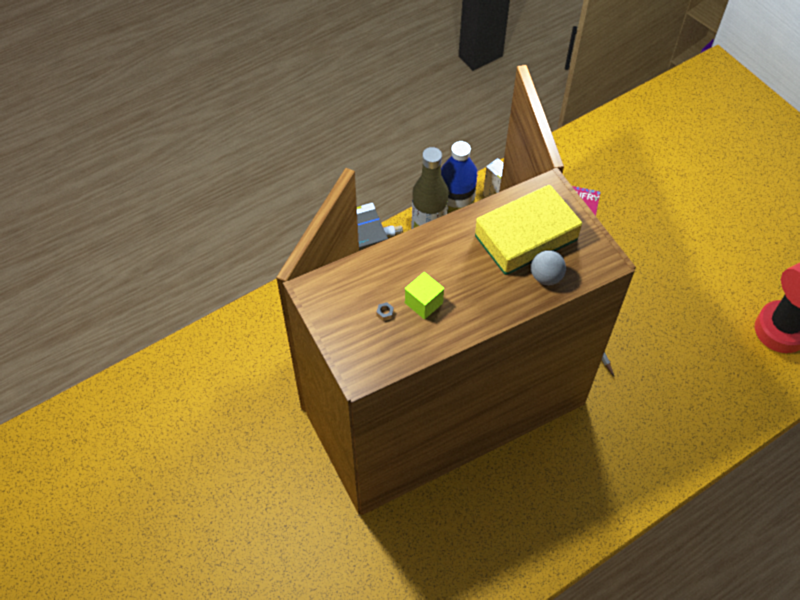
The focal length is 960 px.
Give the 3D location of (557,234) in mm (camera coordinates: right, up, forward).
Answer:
(198, 82, 1207)

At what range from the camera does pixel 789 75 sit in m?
1.867

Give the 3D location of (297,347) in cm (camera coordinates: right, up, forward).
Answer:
(-14.1, -6.5, 132.2)

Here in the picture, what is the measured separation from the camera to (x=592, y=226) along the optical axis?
1259 mm

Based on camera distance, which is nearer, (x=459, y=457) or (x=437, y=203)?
(x=459, y=457)

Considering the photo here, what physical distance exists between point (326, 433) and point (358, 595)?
0.236m

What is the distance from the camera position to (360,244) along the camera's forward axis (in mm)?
1568

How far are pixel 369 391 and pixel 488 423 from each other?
1.066 ft

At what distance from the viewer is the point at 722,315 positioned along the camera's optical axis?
1.636m

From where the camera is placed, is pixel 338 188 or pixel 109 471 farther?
pixel 109 471

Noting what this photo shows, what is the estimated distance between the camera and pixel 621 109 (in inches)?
74.45

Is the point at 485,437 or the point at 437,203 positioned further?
the point at 437,203

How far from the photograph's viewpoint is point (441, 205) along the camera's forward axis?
1595mm

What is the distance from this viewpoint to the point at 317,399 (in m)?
1.349

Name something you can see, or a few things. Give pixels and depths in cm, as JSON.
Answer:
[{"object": "sponge", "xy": [527, 229], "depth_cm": 121.1}, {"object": "cube", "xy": [424, 295], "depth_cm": 116.0}]

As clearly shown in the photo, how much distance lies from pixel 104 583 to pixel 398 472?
0.455 m

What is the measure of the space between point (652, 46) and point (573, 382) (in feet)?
4.718

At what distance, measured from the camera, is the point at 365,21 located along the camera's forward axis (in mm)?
3043
